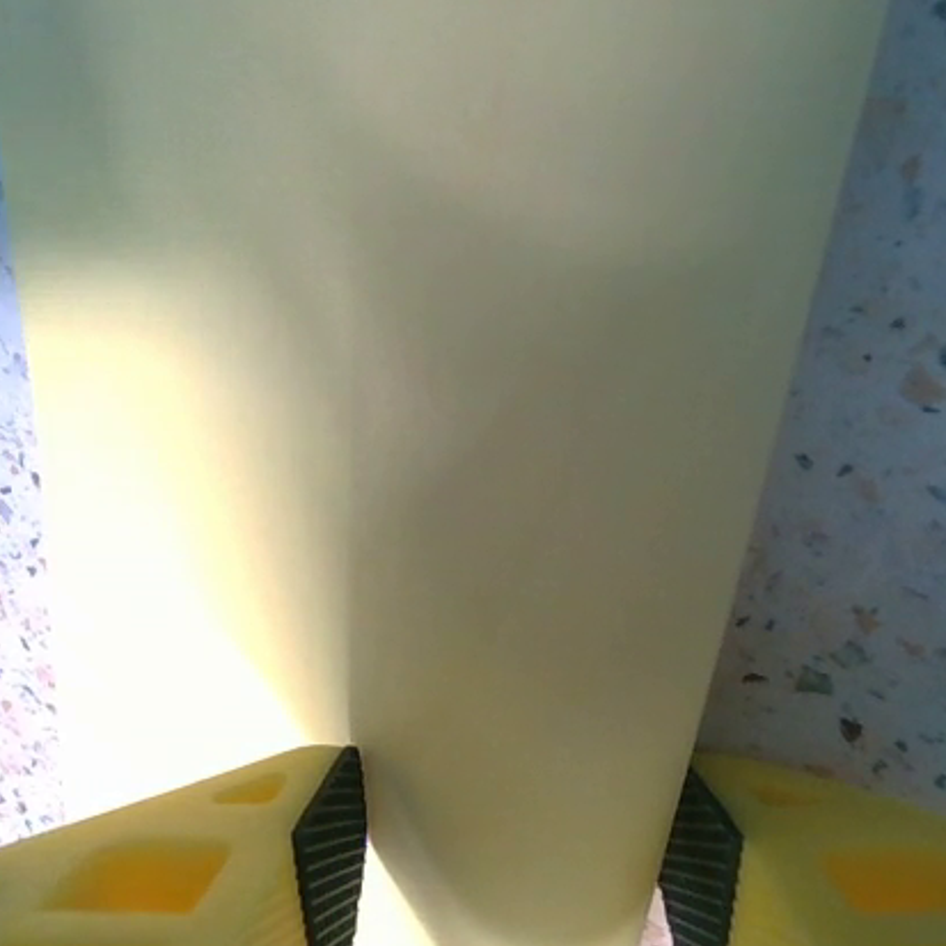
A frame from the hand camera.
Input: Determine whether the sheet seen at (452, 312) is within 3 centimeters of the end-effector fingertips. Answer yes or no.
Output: no
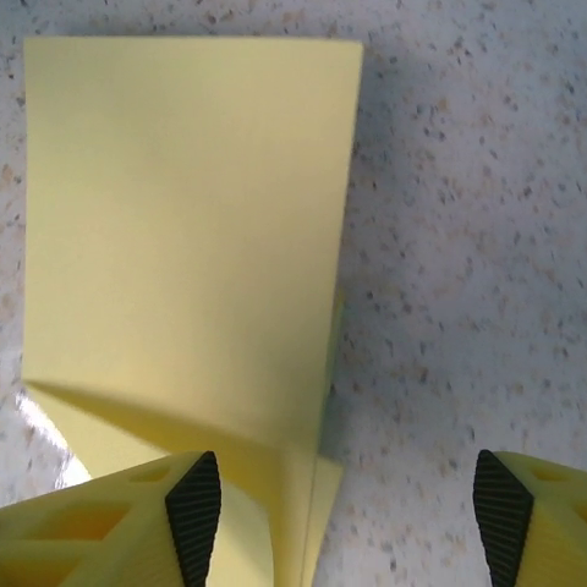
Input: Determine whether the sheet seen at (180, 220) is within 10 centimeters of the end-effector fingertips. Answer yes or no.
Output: yes
